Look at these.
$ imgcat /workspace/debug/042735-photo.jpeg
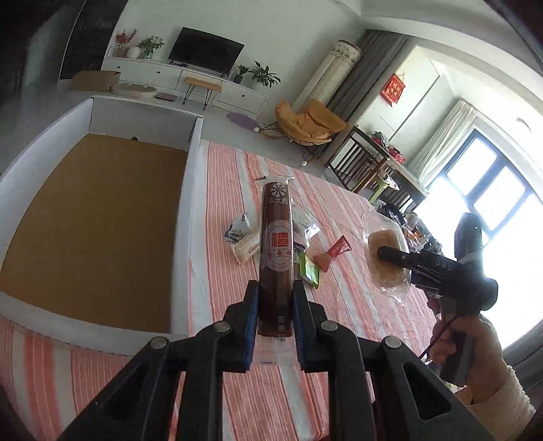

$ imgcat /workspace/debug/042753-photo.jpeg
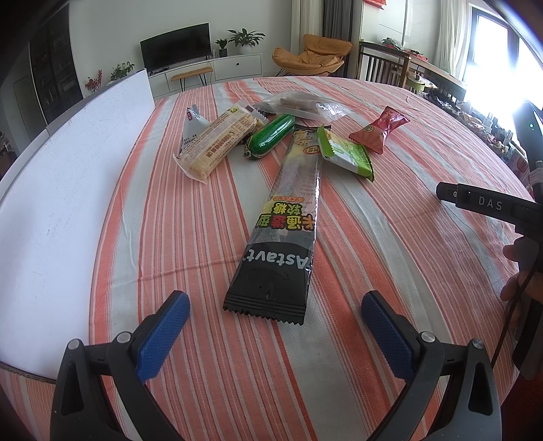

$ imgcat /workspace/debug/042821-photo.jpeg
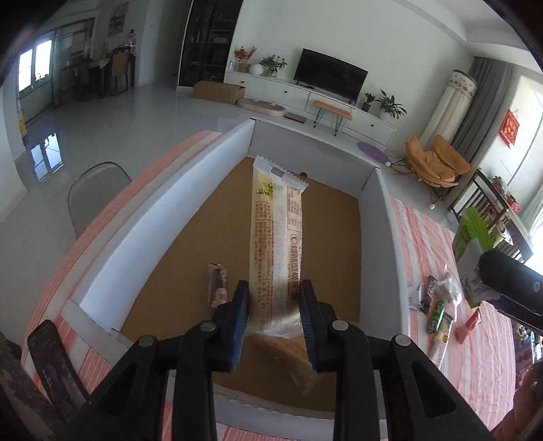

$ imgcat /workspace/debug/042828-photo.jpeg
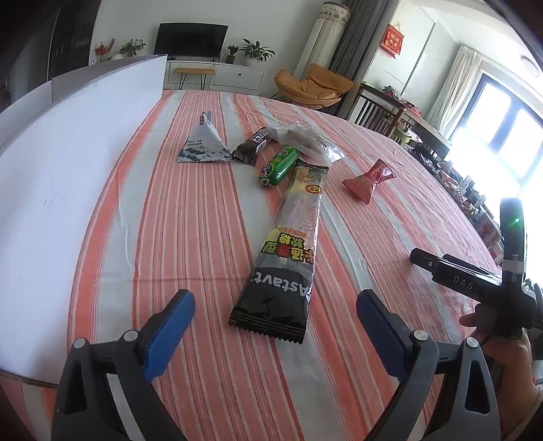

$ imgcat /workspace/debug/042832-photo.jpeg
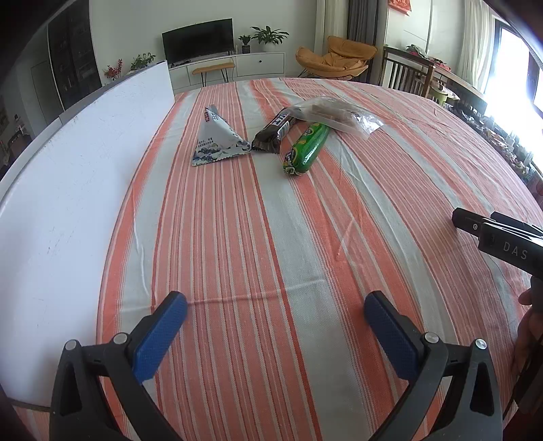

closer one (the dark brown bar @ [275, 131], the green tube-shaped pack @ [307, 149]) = the green tube-shaped pack
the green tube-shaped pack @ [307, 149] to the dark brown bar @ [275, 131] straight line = 5 cm
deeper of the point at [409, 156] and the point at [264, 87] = the point at [264, 87]
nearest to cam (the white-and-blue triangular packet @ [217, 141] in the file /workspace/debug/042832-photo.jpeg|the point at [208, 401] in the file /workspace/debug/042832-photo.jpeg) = the point at [208, 401] in the file /workspace/debug/042832-photo.jpeg
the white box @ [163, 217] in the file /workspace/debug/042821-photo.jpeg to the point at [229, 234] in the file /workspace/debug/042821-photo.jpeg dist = 11 cm
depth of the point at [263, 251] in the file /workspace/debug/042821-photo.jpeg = 11 cm
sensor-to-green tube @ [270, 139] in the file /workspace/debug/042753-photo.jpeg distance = 18 cm
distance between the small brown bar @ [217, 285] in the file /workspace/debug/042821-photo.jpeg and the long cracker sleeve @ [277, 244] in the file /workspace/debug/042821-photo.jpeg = 17 cm
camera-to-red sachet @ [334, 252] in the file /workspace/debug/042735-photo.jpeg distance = 44 cm
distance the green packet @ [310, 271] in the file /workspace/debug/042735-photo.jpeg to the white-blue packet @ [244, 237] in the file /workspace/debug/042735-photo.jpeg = 14 cm
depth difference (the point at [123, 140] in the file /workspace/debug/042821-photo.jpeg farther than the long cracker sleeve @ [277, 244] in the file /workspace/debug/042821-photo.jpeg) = 128 cm
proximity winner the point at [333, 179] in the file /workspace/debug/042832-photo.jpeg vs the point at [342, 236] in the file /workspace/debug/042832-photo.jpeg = the point at [342, 236] in the file /workspace/debug/042832-photo.jpeg
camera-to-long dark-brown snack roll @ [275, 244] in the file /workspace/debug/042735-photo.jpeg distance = 13 cm
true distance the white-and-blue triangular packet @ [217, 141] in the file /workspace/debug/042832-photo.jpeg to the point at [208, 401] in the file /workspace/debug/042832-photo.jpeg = 20 cm
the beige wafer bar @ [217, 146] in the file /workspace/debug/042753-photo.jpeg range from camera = 17 cm
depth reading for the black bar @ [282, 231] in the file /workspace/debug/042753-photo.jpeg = 12 cm
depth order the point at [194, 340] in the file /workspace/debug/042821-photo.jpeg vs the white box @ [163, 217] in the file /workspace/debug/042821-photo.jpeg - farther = the white box @ [163, 217] in the file /workspace/debug/042821-photo.jpeg
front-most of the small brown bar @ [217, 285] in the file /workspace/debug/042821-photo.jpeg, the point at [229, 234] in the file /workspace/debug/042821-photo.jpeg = the small brown bar @ [217, 285] in the file /workspace/debug/042821-photo.jpeg
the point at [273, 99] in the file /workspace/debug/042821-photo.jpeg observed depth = 229 cm
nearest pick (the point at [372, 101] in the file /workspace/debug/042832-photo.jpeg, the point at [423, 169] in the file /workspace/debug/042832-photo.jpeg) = the point at [423, 169] in the file /workspace/debug/042832-photo.jpeg
